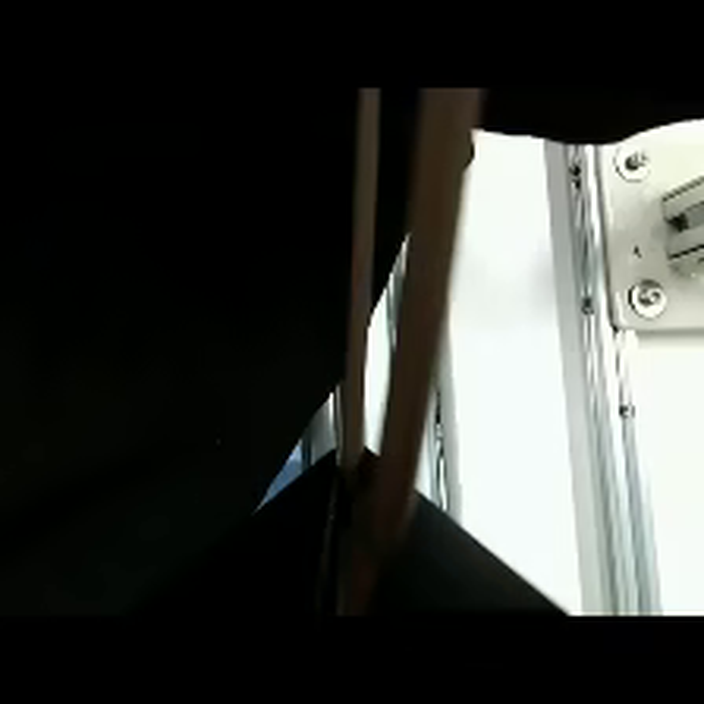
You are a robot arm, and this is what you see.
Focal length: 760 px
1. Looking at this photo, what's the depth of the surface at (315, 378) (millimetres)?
303mm
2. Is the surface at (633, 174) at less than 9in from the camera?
nope
